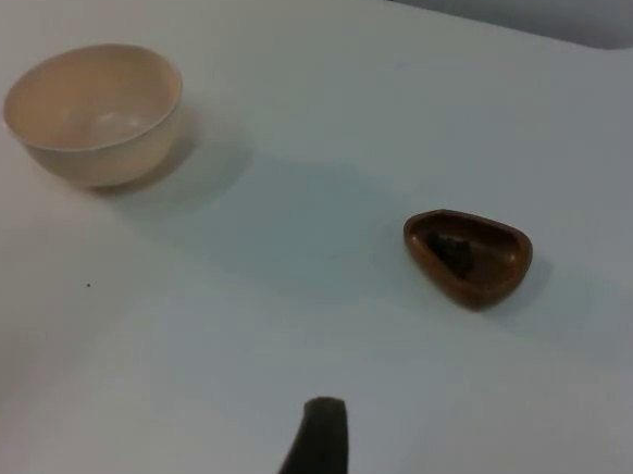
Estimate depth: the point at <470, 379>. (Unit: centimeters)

The camera is 43.7 centimeters from the point at <470, 379>.

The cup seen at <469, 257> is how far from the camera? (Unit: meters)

Roughly 0.499 meters from the viewpoint.

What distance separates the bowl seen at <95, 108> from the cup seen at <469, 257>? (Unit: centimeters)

It comes to 36.4 centimeters.

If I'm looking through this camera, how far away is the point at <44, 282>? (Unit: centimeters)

Estimated at 50.5 centimeters.

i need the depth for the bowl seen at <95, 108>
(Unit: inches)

Looks like 24.3 inches.

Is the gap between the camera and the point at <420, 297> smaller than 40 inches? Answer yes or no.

yes

